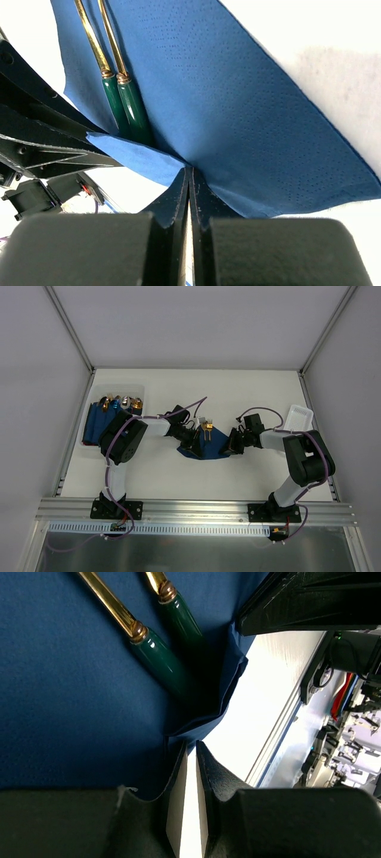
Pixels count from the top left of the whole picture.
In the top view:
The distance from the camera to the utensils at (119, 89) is 14.4 centimetres.
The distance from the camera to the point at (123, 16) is 11.7 centimetres.
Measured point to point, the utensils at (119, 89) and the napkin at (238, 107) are 8.0 centimetres apart.
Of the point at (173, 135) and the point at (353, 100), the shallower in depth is the point at (353, 100).
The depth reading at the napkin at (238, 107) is 10.0 centimetres.
